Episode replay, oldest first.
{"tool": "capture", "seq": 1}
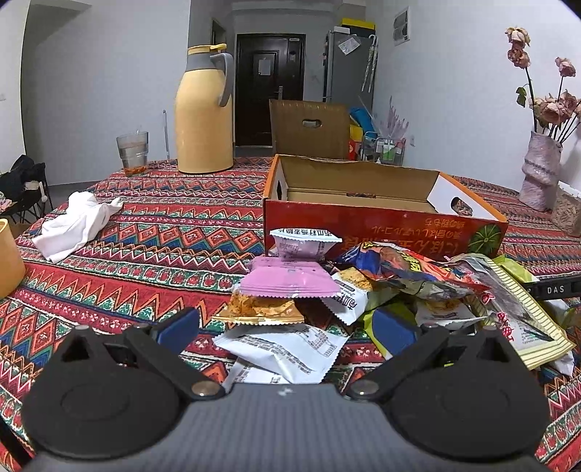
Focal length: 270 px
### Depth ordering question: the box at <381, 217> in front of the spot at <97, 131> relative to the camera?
yep

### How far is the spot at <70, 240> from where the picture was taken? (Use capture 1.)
~29.0 centimeters

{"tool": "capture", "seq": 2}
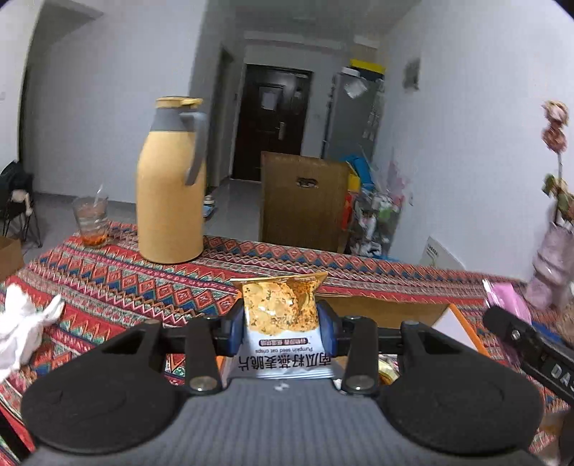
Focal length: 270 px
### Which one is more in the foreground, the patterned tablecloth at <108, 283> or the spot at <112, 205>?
the patterned tablecloth at <108, 283>

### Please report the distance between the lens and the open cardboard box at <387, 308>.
~35.8 centimeters

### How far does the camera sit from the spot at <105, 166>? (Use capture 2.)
~244.4 centimeters

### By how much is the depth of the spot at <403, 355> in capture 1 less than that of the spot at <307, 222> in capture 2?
105.3 centimeters

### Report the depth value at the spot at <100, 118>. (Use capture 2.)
~221.5 centimeters

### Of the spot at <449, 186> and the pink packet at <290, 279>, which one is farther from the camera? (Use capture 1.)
the spot at <449, 186>

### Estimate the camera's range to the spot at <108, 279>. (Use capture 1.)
~25.0 centimeters

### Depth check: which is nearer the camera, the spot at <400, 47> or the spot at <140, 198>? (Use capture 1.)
the spot at <140, 198>

